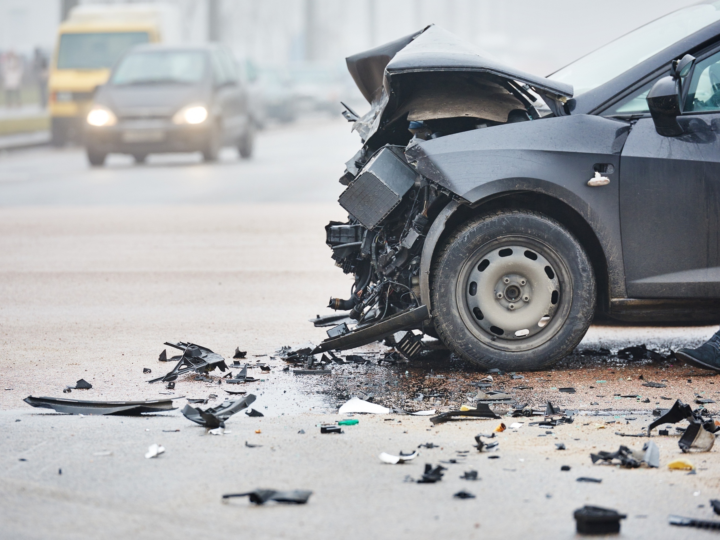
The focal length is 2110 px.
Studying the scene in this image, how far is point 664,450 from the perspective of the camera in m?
8.54

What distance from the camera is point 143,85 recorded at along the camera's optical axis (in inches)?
1594

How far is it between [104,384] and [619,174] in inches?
115

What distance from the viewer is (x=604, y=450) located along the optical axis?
852 centimetres

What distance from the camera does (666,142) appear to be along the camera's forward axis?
10938 millimetres

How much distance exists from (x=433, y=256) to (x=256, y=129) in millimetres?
58189

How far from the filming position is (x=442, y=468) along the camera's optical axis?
8025 mm

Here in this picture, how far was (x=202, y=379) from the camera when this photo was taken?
1131 cm

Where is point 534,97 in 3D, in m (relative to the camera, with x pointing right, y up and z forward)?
(0.95, 0.94, 11.43)

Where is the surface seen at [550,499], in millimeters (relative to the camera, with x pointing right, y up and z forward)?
(675, -810, 7445)

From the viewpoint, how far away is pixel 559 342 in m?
11.1

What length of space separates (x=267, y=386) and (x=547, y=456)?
2847 mm

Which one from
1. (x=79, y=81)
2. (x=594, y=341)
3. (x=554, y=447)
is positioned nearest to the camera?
(x=554, y=447)

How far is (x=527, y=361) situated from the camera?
11208 mm

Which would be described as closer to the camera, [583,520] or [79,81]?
[583,520]

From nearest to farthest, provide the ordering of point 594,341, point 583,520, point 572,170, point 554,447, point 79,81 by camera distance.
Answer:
point 583,520 < point 554,447 < point 572,170 < point 594,341 < point 79,81

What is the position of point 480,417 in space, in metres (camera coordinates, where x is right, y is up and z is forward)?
(0.55, -0.67, 9.56)

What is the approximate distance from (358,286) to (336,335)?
2.55ft

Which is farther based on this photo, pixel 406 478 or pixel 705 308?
pixel 705 308

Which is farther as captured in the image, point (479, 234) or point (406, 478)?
point (479, 234)

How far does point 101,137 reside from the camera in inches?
1579

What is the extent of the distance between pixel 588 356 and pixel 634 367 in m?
0.64

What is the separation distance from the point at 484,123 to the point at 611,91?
710mm
